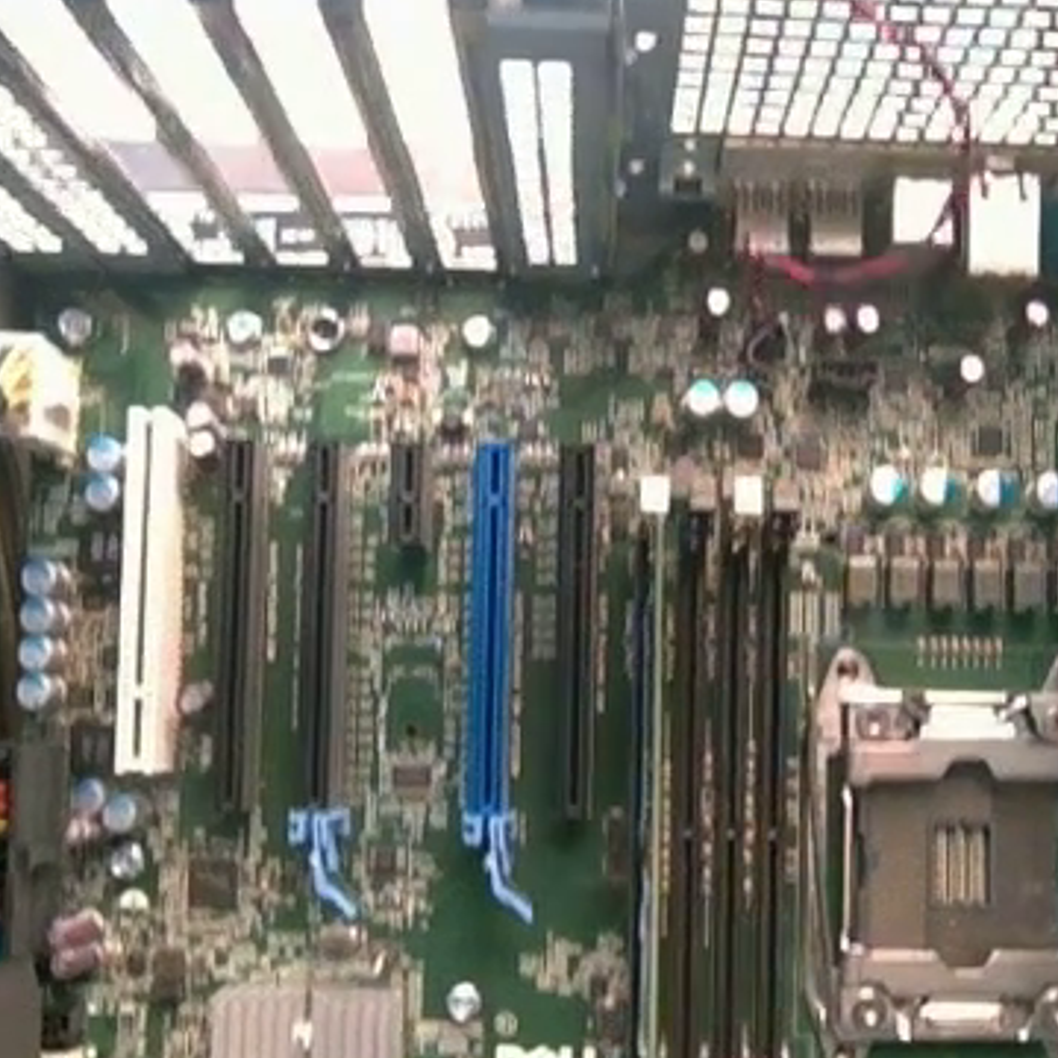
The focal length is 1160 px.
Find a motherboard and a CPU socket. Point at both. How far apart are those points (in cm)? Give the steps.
Motherboard: pixel (689, 680), depth ≈ 28.9 cm
CPU socket: pixel (950, 833), depth ≈ 28.8 cm
Difference across the image ≈ 7.6 cm
Depth difference = 28.9 - 28.8 = 0.1 cm
Straight-line distance = sqrt(difference across the image^2 + depth difference^2) = sqrt(7.6^2 + 0.1^2) = 7.6 cm
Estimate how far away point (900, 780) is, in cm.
28.7
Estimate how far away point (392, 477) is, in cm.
28.2
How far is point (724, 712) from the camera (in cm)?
28.9
